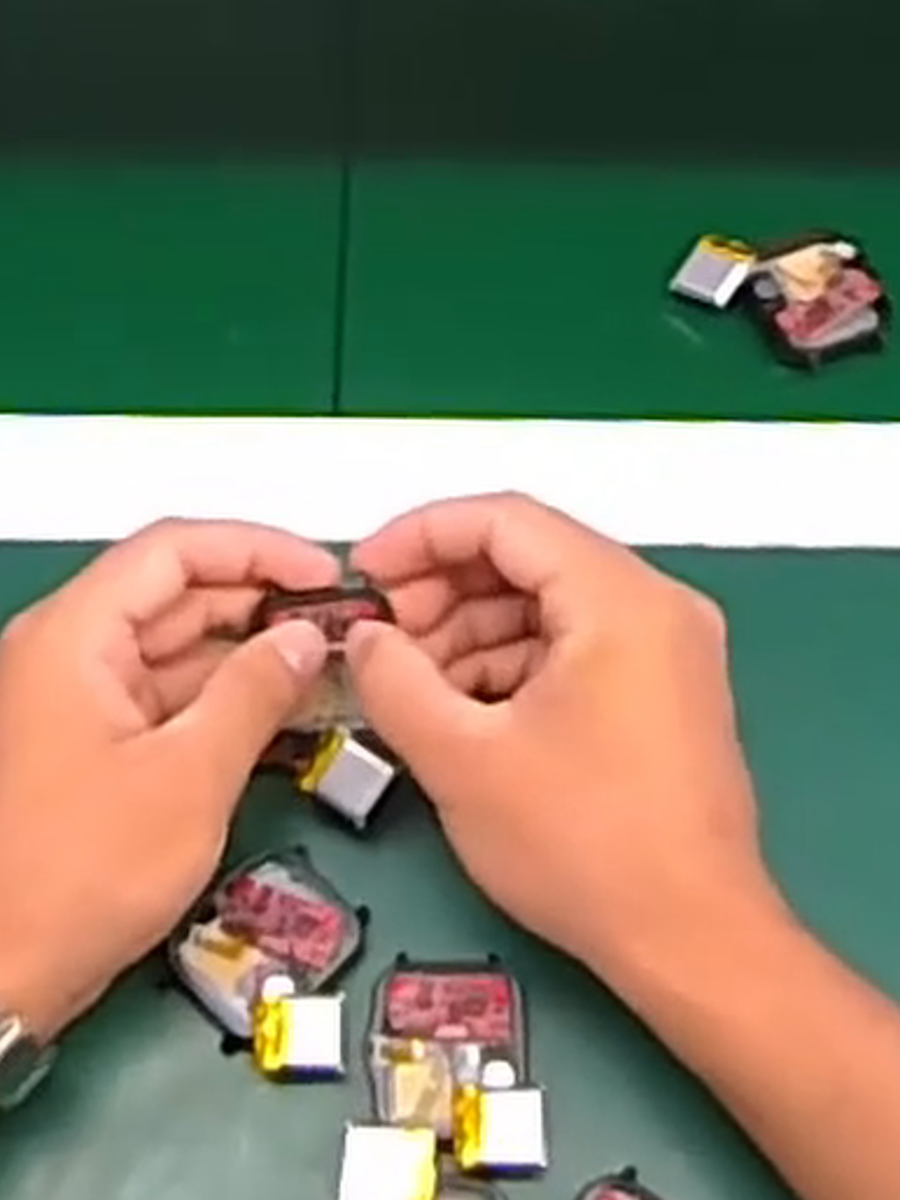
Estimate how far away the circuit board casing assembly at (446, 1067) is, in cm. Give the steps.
Edge pixels: (468, 963), (469, 1175)
Physical size ≈ 5.3 cm
Size in pixels = √((469 − 468)² + (1175 − 963)²) = 212 px
Focal length ≈ 1830 px
Distance = focal length × physical size / size in pixels = 1830 × 5.3 / 212 = 45.8 cm
